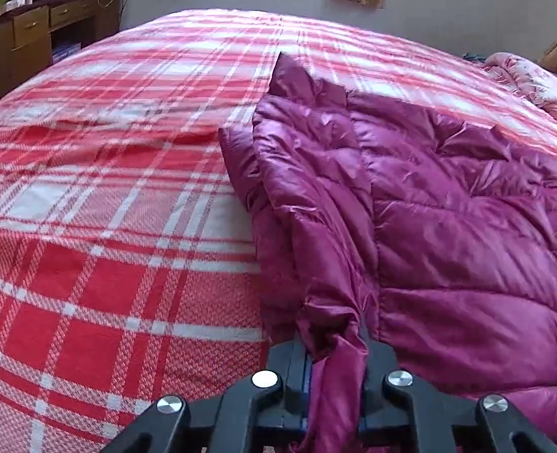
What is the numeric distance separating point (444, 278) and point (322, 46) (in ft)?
2.276

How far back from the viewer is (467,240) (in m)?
0.146

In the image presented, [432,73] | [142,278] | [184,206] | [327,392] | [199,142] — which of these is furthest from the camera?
[432,73]

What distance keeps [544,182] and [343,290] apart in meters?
0.260

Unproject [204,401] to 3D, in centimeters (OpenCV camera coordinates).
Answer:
(-2.2, 4.6, 7.4)

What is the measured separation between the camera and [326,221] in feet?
0.424

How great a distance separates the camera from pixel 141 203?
20.5 centimetres

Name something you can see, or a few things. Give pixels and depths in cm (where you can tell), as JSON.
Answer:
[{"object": "pink quilt", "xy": [553, 95], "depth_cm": 71.5}, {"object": "wooden desk", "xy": [35, 34]}, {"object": "red-and-white plaid bed cover", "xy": [71, 243], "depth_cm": 17.2}]

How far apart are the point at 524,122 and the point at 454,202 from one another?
0.625m

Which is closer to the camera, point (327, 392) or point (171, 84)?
point (327, 392)

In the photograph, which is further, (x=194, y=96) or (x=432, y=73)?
(x=432, y=73)

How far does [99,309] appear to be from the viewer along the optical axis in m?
0.145

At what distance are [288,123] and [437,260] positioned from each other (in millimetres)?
122

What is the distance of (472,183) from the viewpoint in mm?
201

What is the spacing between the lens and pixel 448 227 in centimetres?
15.1

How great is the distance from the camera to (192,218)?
20.1 centimetres

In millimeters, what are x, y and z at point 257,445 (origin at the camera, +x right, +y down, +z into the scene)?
(-7, 52, 62)

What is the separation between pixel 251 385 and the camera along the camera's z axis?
0.075 m
